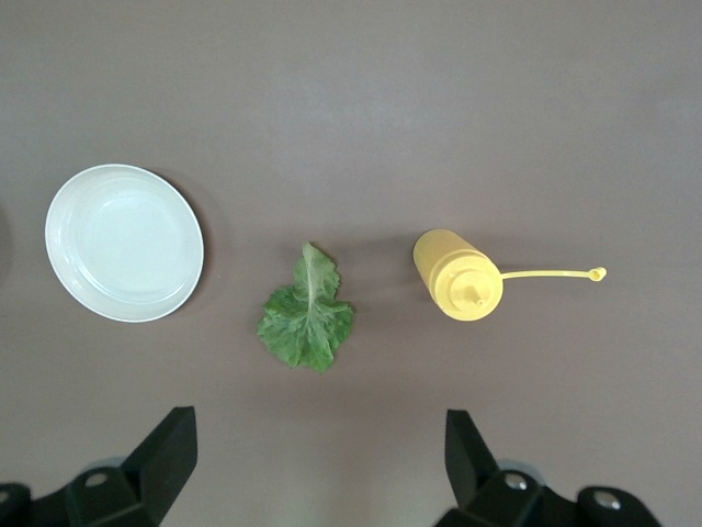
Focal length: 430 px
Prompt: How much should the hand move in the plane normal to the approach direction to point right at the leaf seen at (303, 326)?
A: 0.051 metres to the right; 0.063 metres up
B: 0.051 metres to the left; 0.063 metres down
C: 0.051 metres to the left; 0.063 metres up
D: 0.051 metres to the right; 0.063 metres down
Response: B: 0.051 metres to the left; 0.063 metres down

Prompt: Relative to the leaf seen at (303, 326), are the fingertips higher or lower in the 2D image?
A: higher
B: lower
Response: B: lower

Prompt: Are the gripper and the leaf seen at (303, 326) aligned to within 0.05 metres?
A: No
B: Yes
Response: A: No

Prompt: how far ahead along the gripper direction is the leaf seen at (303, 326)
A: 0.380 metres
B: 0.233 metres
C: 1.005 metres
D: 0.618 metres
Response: A: 0.380 metres

